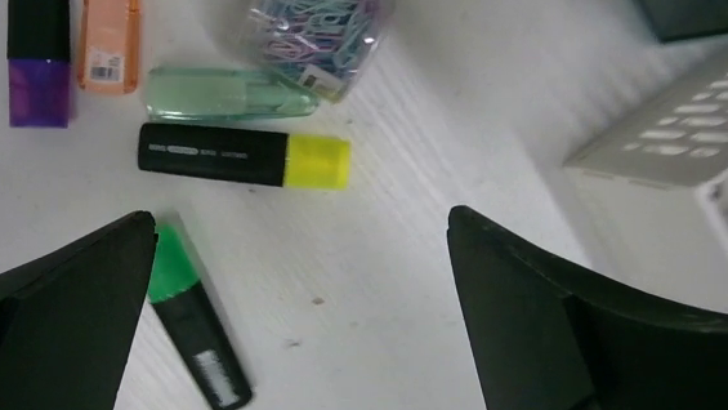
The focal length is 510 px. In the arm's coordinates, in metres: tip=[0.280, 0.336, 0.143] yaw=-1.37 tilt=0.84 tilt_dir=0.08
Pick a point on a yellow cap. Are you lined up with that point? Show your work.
Yellow cap: pixel (317, 159)
Spot straight below the gripper: (280, 184)
Offset right in the image ≈ 0.019 m
Offset up in the image ≈ 0.012 m
Image right, in the arm's axes = (cos(yaw), sin(yaw)) = (cos(-1.37), sin(-1.37)) = (0.199, -0.980)
Image up, in the arm's axes = (-sin(yaw), cos(yaw)) = (0.980, 0.199)
Move = offset right × image right + offset up × image up = 0.019 × (0.199, -0.980) + 0.012 × (0.980, 0.199) = (0.016, -0.016) m
Goal = tip + move = (0.280, 0.336) + (0.016, -0.016) = (0.296, 0.320) m
Distance to move = √(0.016² + (-0.016)²) = 0.023 m
Lined up (within 0.02 m)? 0.023 ≥ 0.02, so no
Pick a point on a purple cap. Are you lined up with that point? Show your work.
Purple cap: pixel (39, 81)
Spot straight below the gripper: (280, 184)
Offset right in the image ≈ -0.111 m
Offset up in the image ≈ 0.050 m
Image right, in the arm's axes = (cos(yaw), sin(yaw)) = (cos(-1.37), sin(-1.37)) = (0.199, -0.980)
Image up, in the arm's axes = (-sin(yaw), cos(yaw)) = (0.980, 0.199)
Move = offset right × image right + offset up × image up = -0.111 × (0.199, -0.980) + 0.050 × (0.980, 0.199) = (0.027, 0.119) m
Goal = tip + move = (0.280, 0.336) + (0.027, 0.119) = (0.307, 0.455) m
Distance to move = √(0.027² + 0.119²) = 0.122 m
Lined up (within 0.02 m)? 0.122 ≥ 0.02, so no
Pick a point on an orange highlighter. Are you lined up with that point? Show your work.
Orange highlighter: pixel (111, 21)
Spot straight below the gripper: (280, 184)
Offset right in the image ≈ -0.078 m
Offset up in the image ≈ 0.078 m
Image right, in the arm's axes = (cos(yaw), sin(yaw)) = (cos(-1.37), sin(-1.37)) = (0.199, -0.980)
Image up, in the arm's axes = (-sin(yaw), cos(yaw)) = (0.980, 0.199)
Move = offset right × image right + offset up × image up = -0.078 × (0.199, -0.980) + 0.078 × (0.980, 0.199) = (0.061, 0.092) m
Goal = tip + move = (0.280, 0.336) + (0.061, 0.092) = (0.341, 0.428) m
Distance to move = √(0.061² + 0.092²) = 0.110 m
Lined up (within 0.02 m)? 0.110 ≥ 0.02, so no
